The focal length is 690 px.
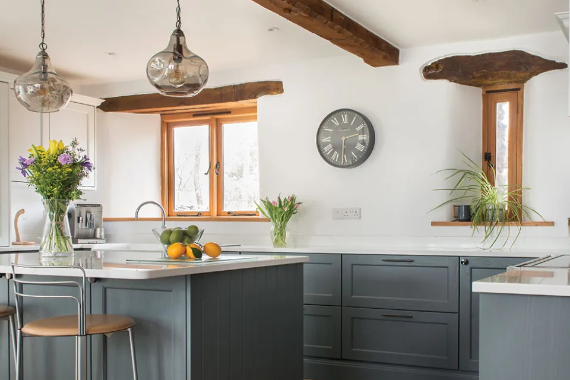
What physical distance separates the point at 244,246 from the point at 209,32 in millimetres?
1596

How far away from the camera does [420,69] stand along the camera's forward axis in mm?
5170

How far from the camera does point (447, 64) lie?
16.6 ft

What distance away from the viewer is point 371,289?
186 inches

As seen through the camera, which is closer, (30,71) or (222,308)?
(222,308)

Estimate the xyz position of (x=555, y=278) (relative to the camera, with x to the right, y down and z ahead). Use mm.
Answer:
(861, 284, 2232)

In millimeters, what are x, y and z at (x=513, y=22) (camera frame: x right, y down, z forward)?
(1469, -1079, 4558)

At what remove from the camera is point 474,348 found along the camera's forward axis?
14.6 feet

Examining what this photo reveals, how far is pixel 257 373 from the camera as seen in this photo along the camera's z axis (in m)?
3.16

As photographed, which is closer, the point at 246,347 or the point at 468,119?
the point at 246,347

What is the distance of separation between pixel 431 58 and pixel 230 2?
1.73m

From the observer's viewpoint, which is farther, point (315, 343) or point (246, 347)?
point (315, 343)

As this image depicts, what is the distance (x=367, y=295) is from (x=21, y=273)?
8.46 feet

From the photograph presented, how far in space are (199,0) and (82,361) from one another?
2370 mm

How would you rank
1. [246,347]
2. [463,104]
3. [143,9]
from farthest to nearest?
1. [463,104]
2. [143,9]
3. [246,347]

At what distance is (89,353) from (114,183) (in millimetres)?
3613

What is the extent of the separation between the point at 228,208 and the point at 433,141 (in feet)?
6.53

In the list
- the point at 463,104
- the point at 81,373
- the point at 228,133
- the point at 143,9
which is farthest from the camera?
the point at 228,133

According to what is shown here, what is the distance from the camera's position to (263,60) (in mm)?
5656

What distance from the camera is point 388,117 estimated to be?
526 centimetres

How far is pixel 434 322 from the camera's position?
179 inches

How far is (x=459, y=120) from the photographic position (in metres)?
5.08

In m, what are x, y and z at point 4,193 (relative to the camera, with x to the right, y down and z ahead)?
(-2.13, 0.02, 5.18)
